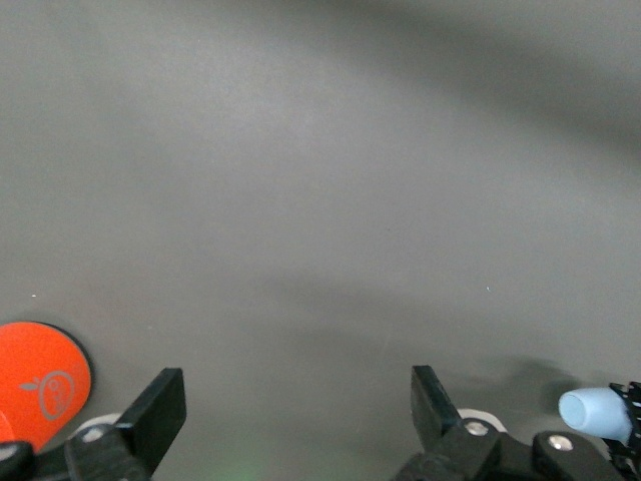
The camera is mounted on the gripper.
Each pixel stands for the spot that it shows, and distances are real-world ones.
Q1. distance from point (x=63, y=21) to point (x=209, y=101)? No need to be exact. Answer in a sentence.
A1. It's about 23 cm.

Q2. Depth reading at point (x=213, y=463)? No need to be exact. Answer in a sentence.
A2. It's 67 cm away.

Q3. So how far away from us is point (x=207, y=288) in this picture? No need to be exact. Answer in a sentence.
A3. Its depth is about 62 cm.

Q4. depth of point (x=171, y=380)
No need to be exact. Tell me briefly.
A4. About 14 cm from the camera.

Q5. If I drew a straight line from point (x=171, y=380) to point (x=213, y=463), how long would it be? No need to be exact. Tell me briefly.
A5. About 64 cm apart.

